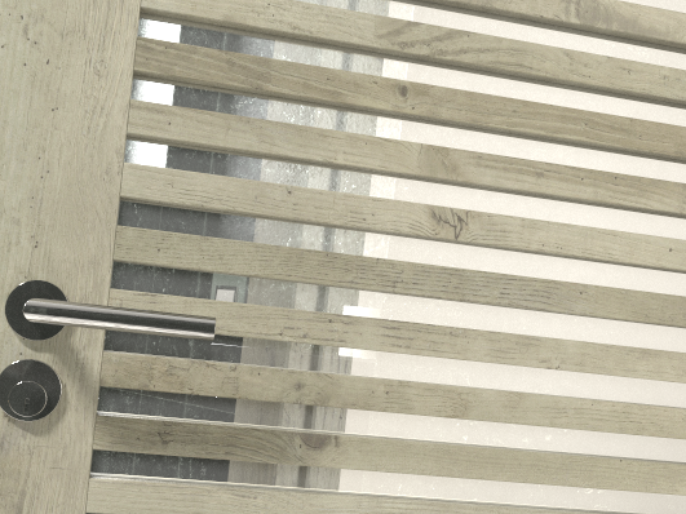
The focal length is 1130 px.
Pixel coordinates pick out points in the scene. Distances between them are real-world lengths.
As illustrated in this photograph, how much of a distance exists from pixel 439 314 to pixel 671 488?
1.12 feet

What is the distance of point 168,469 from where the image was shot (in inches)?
47.4

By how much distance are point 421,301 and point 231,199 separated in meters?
0.24

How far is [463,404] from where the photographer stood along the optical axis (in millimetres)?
1245

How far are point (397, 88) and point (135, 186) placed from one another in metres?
0.30

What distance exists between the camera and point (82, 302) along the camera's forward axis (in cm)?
118

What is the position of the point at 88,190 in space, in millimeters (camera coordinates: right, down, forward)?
(-260, -67, 1184)

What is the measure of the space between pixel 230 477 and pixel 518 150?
1.60 ft

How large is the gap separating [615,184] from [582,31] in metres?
0.18

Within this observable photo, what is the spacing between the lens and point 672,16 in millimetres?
1313

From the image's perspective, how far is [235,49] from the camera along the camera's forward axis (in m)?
1.24

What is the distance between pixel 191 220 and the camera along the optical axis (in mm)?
1221

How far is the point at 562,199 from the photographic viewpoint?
1.30m

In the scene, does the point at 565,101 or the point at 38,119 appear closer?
the point at 38,119

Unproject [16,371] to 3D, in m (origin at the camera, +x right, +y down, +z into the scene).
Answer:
(-0.33, 0.12, 1.15)

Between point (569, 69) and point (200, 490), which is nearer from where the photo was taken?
point (200, 490)

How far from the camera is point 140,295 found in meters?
1.19

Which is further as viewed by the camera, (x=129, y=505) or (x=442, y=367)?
(x=442, y=367)

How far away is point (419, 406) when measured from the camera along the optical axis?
124cm

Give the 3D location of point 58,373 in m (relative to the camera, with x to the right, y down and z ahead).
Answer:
(-0.29, 0.12, 1.17)

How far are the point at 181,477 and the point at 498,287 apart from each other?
1.33 ft
